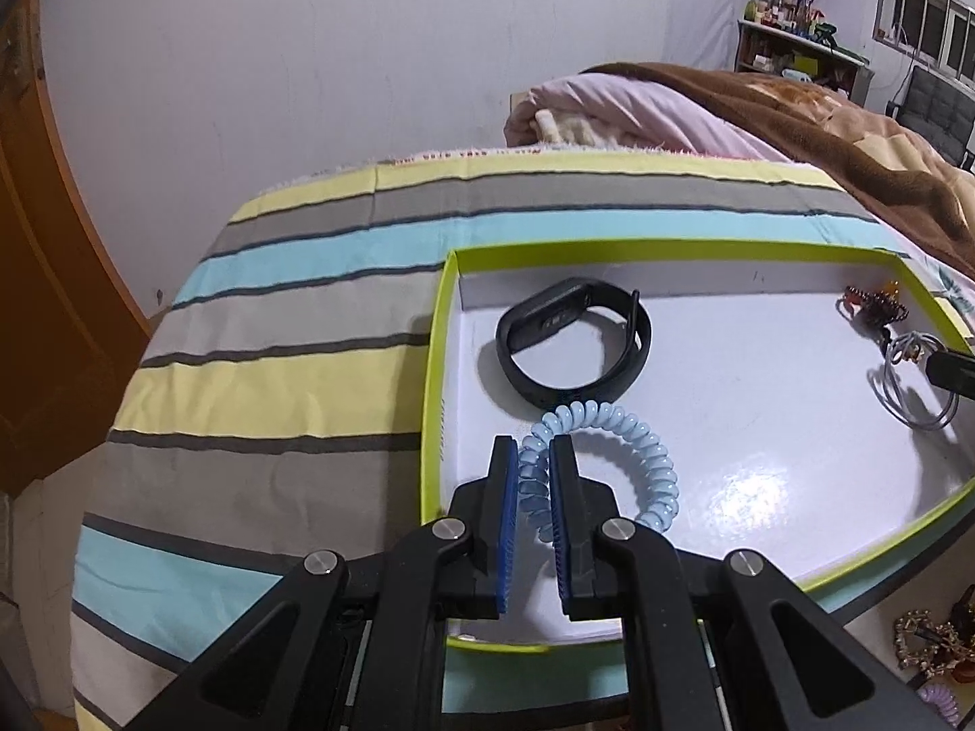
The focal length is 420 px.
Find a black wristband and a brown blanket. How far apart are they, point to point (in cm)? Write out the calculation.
Black wristband: pixel (561, 305), depth ≈ 17.5 cm
Brown blanket: pixel (846, 128), depth ≈ 55.2 cm
Difference in the image plane ≈ 70.3 cm
Depth difference = 55.2 − 17.5 = 37.7 cm
Total distance = √(difference in the image plane² + depth difference²) = √(70.3² + 37.7²) = 79.8 cm
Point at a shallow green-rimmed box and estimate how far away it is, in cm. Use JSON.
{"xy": [790, 457], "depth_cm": 13.9}
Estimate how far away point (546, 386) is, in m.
0.151
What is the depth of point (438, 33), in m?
0.914
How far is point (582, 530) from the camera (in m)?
0.078
